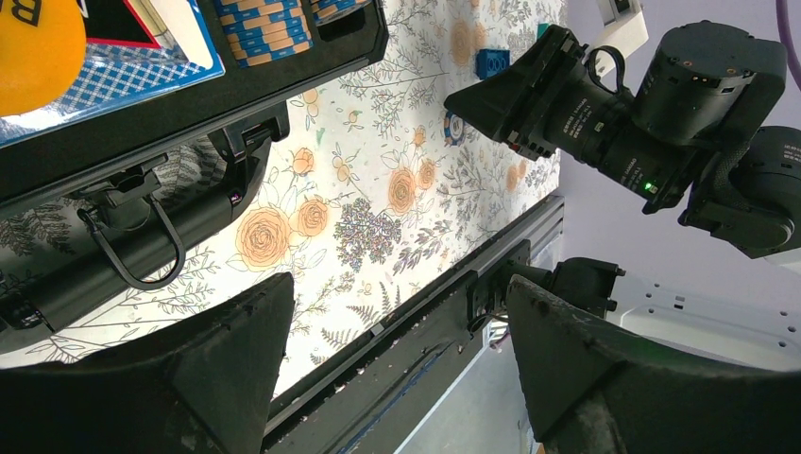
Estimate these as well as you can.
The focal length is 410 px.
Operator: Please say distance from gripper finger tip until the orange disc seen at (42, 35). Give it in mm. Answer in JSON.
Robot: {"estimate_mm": 122}
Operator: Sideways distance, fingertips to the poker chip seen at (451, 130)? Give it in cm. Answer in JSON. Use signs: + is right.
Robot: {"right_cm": 5.3}
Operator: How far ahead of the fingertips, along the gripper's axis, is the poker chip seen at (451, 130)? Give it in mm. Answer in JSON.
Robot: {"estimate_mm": 272}
